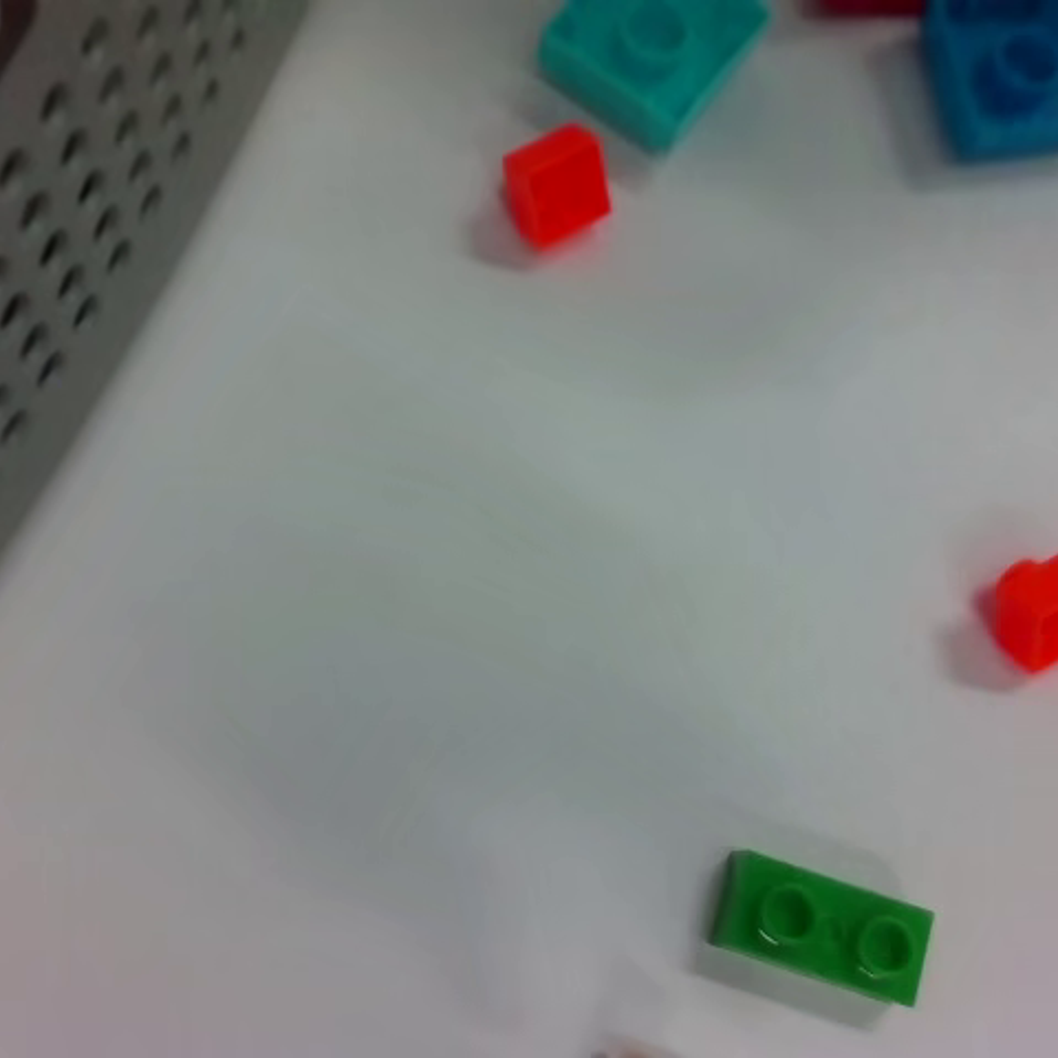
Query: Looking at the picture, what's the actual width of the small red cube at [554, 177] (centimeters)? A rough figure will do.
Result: About 2 centimeters.
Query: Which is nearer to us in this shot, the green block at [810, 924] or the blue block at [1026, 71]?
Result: The green block.
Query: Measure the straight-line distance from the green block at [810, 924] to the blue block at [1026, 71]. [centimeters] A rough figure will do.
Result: About 17 centimeters.
